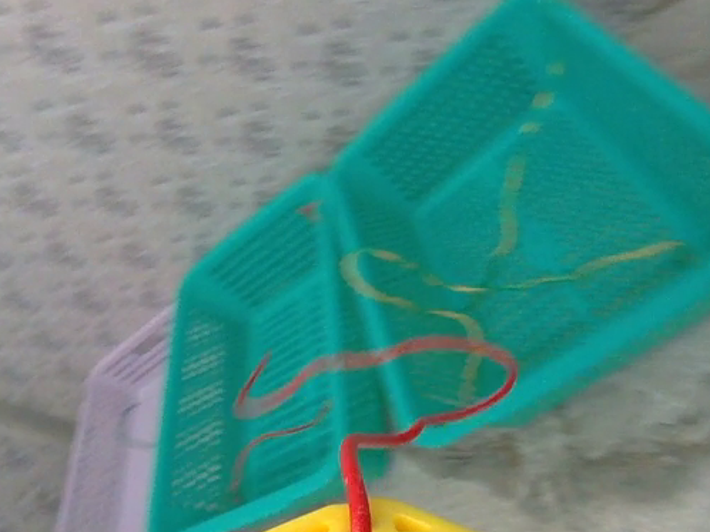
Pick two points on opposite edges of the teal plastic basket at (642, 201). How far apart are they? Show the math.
Physical span: about 24.9 cm
Opposite edges: (408, 337), (683, 91)
Span in pixels = sqrt((683 - 408)^2 + (337 - 91)^2) = 369 px
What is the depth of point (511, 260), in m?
0.502
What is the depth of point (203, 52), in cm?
50.9
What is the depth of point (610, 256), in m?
0.438
